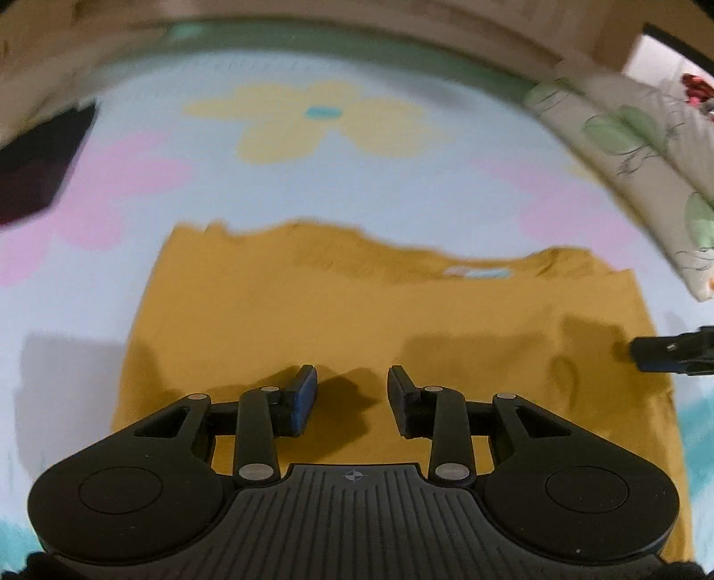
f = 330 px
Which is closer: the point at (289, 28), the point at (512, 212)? Looks like the point at (512, 212).
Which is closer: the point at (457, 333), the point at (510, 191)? Looks like the point at (457, 333).
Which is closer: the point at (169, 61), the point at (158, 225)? Looks like the point at (158, 225).
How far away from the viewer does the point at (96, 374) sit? It's roughly 139 millimeters from the lens.
